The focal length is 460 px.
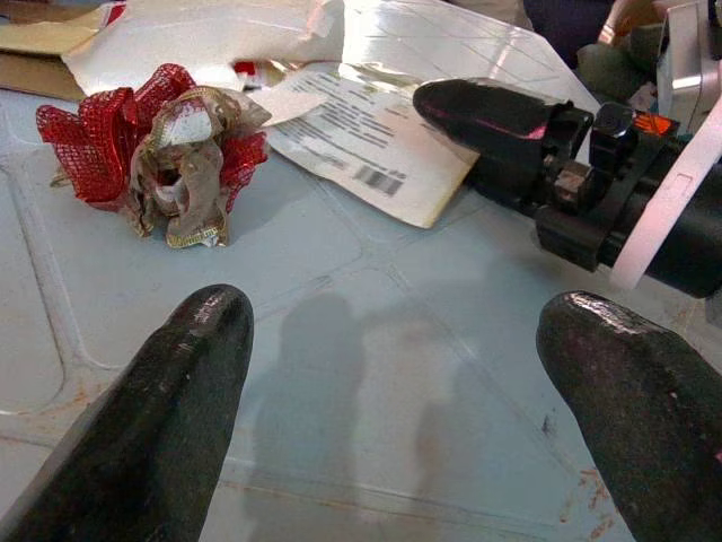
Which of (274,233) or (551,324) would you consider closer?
(551,324)

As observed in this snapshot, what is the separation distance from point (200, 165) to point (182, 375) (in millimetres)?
94

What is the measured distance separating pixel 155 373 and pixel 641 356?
7.4cm

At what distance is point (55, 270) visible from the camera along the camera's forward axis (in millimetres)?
139

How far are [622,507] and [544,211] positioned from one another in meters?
0.12

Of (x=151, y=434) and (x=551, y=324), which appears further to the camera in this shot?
(x=551, y=324)

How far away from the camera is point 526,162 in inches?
7.34

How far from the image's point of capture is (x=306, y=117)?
23.5cm

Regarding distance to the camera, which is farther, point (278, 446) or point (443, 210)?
point (443, 210)

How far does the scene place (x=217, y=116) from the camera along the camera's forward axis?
0.481 feet

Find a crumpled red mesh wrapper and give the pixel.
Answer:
(102,145)

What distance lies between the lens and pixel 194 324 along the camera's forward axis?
0.08m

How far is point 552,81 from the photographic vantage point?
1.481ft

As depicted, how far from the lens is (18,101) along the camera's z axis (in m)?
0.19

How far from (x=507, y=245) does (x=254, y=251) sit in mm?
112

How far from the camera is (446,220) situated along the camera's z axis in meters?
0.21

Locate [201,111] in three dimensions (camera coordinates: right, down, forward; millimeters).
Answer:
(-50, -49, 140)

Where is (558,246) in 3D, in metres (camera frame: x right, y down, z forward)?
(0.076, -0.009, 0.177)
